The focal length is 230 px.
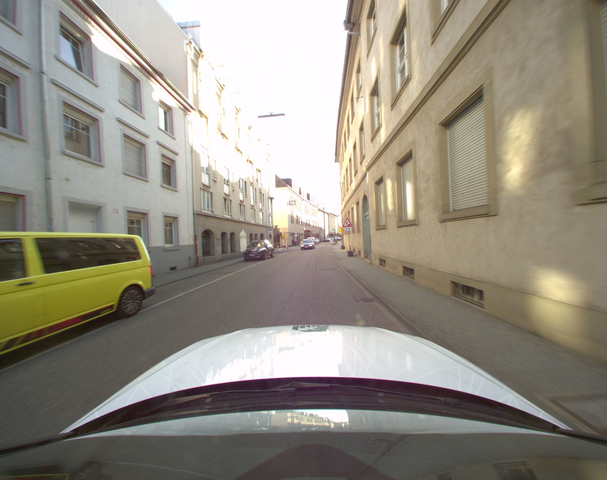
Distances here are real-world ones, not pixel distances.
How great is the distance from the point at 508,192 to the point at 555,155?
77 cm

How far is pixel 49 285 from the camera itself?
3571 millimetres

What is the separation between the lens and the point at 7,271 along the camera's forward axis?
10.2 ft

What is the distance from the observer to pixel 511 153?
11.2 feet

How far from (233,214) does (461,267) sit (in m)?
18.7

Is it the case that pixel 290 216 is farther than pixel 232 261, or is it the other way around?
pixel 290 216

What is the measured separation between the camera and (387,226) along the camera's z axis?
933cm

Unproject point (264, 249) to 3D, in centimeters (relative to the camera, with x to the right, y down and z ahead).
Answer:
(-362, 88, 1883)

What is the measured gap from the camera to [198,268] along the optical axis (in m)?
13.6

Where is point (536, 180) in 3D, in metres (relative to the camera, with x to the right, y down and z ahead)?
(3.09, -0.78, 3.06)

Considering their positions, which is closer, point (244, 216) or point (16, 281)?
point (16, 281)

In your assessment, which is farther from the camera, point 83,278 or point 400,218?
point 400,218

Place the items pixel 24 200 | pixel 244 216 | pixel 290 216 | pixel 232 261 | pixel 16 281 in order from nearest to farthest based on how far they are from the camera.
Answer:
pixel 16 281 → pixel 24 200 → pixel 232 261 → pixel 244 216 → pixel 290 216

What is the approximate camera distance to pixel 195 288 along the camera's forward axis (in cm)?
807

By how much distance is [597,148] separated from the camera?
2494 mm

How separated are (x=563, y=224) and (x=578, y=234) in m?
0.19

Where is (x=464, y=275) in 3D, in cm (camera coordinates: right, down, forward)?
(319, 73, 462)

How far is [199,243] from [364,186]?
11.1 m

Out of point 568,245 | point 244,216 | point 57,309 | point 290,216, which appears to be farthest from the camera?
point 290,216

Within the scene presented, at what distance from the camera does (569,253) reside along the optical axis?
2.71 m

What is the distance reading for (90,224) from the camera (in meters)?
8.00

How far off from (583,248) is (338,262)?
12218 millimetres

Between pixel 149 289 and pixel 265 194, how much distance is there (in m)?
27.0
